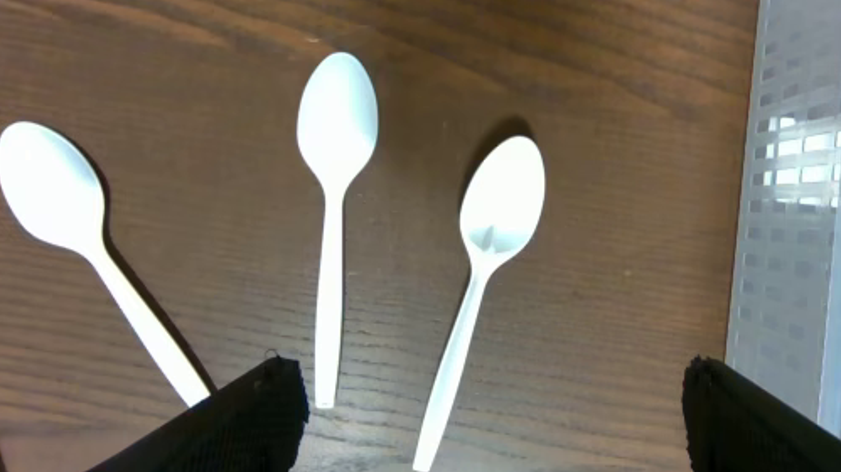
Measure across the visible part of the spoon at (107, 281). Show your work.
Actual span ≈ 12.8 cm
Opposite edges: (13, 125), (158, 366)
Span in the image = √((158 − 13)² + (366 − 125)²) = 281 px
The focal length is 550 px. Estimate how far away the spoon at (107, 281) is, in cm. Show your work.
Depth = focal length × actual span / span in the image = 550 × 12.8 / 281 = 25.1 cm
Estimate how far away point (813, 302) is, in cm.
22.1
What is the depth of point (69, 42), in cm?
25.0
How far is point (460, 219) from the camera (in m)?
0.266
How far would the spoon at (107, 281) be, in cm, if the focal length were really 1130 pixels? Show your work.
Depth = focal length × actual span / span in the image = 1130 × 12.8 / 281 = 51.5 cm
